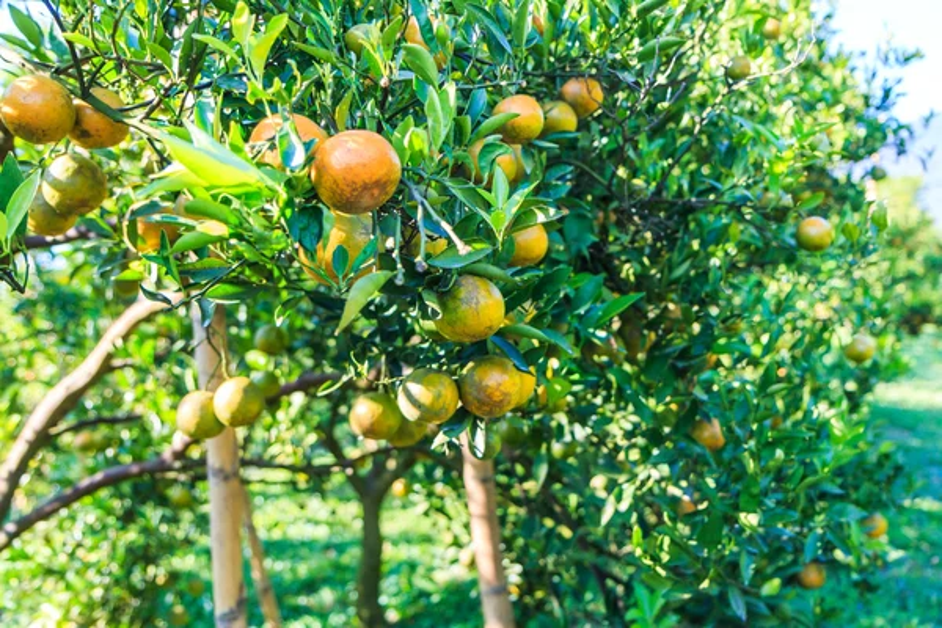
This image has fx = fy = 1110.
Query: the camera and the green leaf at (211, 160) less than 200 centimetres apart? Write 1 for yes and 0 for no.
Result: 1
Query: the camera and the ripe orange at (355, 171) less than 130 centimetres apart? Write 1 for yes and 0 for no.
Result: 1
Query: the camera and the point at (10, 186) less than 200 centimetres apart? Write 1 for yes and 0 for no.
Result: 1
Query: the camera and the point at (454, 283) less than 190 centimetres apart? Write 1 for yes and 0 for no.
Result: 1
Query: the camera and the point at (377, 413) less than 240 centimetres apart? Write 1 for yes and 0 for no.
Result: 1
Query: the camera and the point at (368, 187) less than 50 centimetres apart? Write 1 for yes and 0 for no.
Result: 0
